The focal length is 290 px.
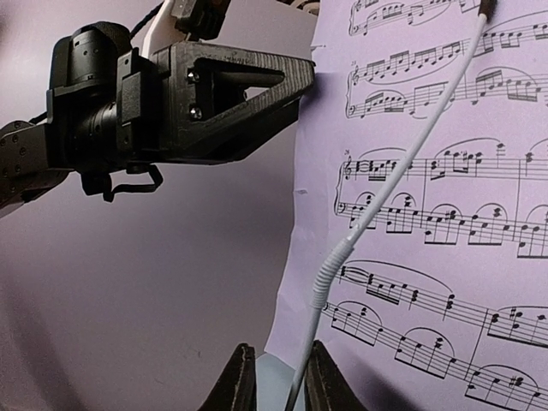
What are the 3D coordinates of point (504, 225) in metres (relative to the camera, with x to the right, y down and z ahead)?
(0.066, 0.006, 0.066)

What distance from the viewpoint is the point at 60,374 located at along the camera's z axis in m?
0.410

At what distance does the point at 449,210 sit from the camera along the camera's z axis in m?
0.081

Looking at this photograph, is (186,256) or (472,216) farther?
(186,256)

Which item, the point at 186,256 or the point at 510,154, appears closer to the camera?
the point at 510,154

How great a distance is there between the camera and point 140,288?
47.1cm

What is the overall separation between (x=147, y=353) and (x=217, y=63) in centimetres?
54.5

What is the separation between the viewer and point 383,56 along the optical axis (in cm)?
10.9

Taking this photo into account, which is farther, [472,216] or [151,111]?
[151,111]

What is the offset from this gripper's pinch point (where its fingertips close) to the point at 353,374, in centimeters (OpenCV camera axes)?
(3.1, 2.0, 1.2)

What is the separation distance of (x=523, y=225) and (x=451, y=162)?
0.031 m

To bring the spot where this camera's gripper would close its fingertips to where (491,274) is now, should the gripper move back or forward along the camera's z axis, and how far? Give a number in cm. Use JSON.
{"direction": "back", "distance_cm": 2.6}

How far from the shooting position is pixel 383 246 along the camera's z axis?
4.11 inches

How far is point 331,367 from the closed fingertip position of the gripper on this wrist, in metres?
0.026

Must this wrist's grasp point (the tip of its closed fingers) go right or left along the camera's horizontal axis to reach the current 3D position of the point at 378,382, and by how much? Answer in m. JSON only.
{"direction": "right", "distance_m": 0.038}

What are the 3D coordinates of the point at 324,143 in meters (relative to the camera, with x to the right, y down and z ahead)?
(0.024, -0.029, 0.136)

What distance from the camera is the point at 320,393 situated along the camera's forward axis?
0.210 feet

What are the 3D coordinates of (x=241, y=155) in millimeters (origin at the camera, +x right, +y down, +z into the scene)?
(-22, -31, 187)

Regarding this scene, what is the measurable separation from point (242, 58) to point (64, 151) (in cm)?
16.3

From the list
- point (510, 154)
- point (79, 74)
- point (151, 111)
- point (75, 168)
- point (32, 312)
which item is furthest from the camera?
point (32, 312)

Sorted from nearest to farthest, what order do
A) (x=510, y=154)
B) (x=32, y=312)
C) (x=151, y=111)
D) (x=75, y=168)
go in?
(x=510, y=154), (x=151, y=111), (x=75, y=168), (x=32, y=312)

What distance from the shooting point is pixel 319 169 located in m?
0.138

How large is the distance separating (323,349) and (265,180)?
470mm

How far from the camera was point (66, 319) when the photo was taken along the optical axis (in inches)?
16.43

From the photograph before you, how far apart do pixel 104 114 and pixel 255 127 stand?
106 mm

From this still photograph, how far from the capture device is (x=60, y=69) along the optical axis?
0.578 feet

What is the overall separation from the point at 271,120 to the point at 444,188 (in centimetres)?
10.9
